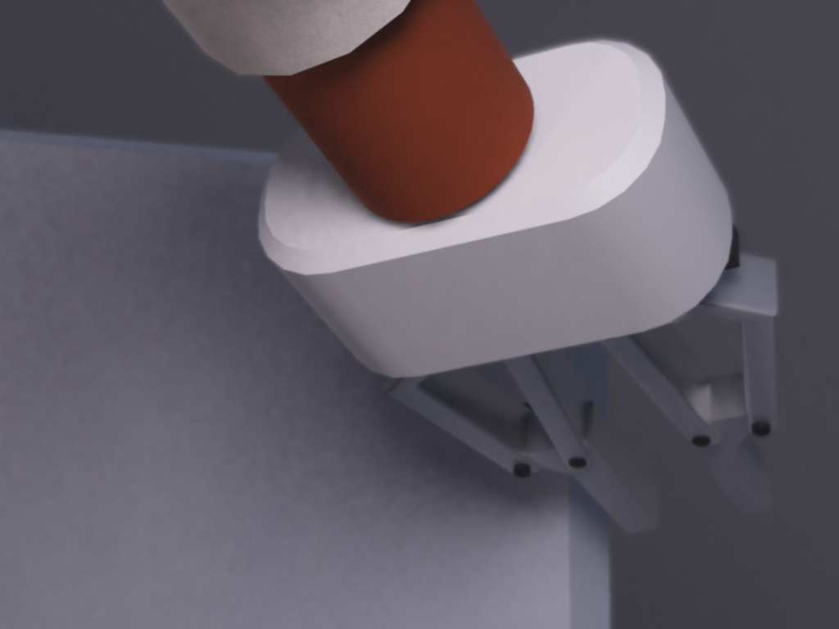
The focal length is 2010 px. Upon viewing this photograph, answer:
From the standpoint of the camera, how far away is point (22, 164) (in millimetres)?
665

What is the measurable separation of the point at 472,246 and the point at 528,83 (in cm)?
3.7

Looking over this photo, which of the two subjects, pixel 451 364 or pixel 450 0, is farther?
pixel 451 364

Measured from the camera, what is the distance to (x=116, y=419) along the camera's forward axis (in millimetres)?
660

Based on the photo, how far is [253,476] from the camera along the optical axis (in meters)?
0.625

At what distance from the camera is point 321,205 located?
1.388ft

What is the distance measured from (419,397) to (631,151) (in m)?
0.110

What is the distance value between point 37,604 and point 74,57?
111.22 inches

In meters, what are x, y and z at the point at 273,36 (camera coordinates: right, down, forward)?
(-0.026, -0.049, 0.353)

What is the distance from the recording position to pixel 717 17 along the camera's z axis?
2630mm

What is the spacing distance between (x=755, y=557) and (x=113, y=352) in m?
2.194

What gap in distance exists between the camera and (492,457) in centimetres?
50.3

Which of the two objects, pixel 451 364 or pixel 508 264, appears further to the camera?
pixel 451 364

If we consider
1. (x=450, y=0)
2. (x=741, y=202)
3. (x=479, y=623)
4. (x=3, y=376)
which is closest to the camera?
(x=450, y=0)

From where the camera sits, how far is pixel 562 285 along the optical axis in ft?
1.358

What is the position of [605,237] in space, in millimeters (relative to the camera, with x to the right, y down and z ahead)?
(37, -15, 401)

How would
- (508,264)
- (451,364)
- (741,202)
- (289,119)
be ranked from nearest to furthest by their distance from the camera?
(508,264), (451,364), (741,202), (289,119)

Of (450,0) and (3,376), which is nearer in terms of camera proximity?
(450,0)

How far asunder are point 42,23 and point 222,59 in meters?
3.203

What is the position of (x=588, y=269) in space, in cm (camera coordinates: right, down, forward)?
(3.4, -0.9, 40.9)

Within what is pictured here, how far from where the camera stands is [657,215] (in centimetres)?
40.2

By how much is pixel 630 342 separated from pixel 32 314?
28.4 cm

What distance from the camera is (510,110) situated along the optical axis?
39.6cm
